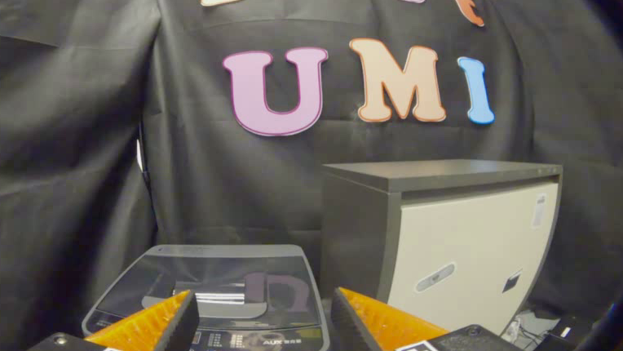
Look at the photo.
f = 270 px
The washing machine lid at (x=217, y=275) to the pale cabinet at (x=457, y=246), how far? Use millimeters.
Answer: The real-world distance between the washing machine lid at (x=217, y=275) and the pale cabinet at (x=457, y=246) is approximately 399 millimeters.
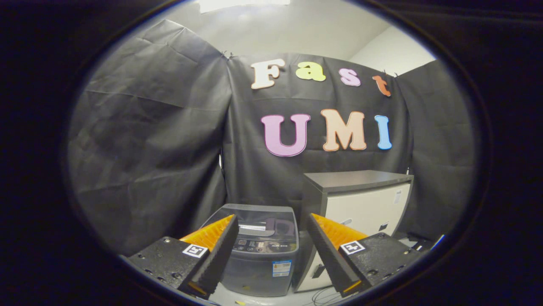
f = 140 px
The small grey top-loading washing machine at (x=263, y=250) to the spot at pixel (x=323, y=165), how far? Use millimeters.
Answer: The real-world distance between the small grey top-loading washing machine at (x=263, y=250) and the spot at pixel (x=323, y=165) is approximately 657 millimeters.
